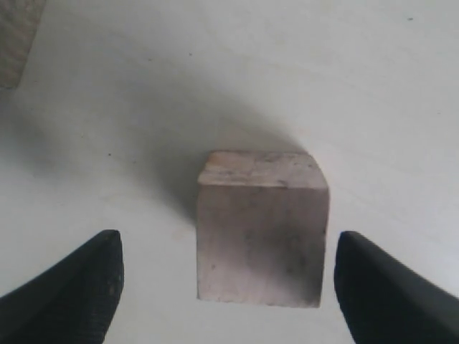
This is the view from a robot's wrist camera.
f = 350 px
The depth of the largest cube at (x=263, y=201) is 10cm.
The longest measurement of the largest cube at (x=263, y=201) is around 5cm.
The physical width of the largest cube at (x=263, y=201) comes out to 4cm.
